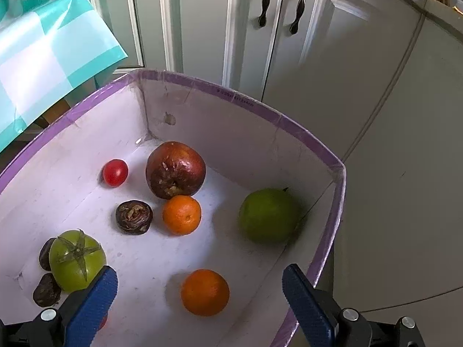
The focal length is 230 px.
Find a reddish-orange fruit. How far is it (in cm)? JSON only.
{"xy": [204, 289], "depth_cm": 17.9}
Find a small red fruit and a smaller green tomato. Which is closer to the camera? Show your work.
Small red fruit: pixel (115, 172), depth ≈ 24.9 cm
Smaller green tomato: pixel (76, 256), depth ≈ 17.3 cm
Comparison: 17.3 < 24.9
Closer: smaller green tomato
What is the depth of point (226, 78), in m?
0.452
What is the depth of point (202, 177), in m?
0.226
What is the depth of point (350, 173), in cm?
53.8
